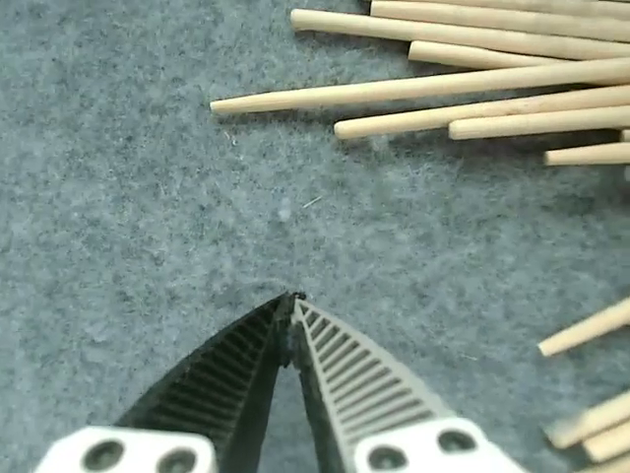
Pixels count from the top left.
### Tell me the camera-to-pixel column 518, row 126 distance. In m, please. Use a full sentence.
The distance from the camera to pixel column 518, row 126 is 0.123 m.

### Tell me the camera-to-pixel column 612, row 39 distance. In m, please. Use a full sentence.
The distance from the camera to pixel column 612, row 39 is 0.126 m.

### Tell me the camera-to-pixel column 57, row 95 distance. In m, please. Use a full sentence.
The distance from the camera to pixel column 57, row 95 is 0.159 m.

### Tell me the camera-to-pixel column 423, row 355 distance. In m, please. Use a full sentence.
The distance from the camera to pixel column 423, row 355 is 0.130 m.

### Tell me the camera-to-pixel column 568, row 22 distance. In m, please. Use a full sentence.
The distance from the camera to pixel column 568, row 22 is 0.128 m.

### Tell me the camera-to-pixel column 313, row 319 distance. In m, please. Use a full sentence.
The distance from the camera to pixel column 313, row 319 is 0.122 m.

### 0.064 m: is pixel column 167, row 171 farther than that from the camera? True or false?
True

